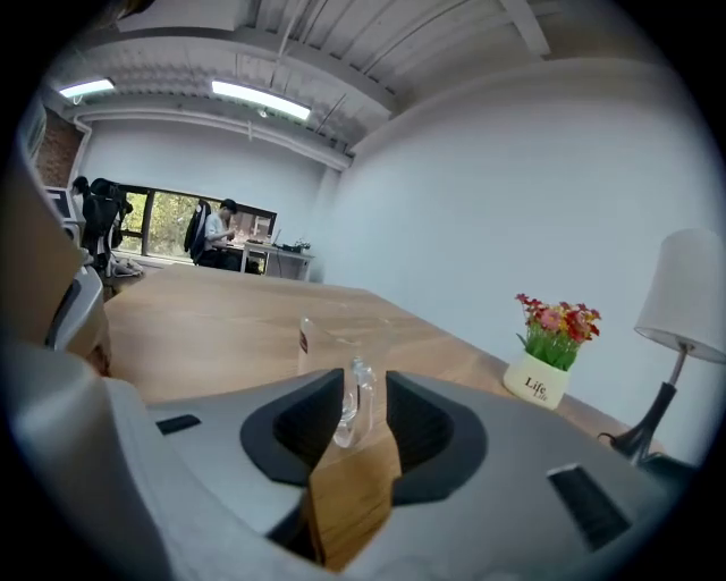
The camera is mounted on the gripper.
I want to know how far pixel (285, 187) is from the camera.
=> Close to 2.55 meters.
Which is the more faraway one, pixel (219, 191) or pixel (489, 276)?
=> Pixel (219, 191) is the more distant one.
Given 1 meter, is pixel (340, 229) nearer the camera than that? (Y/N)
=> N.
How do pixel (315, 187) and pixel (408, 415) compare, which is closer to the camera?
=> It looks like pixel (408, 415) is nearer.
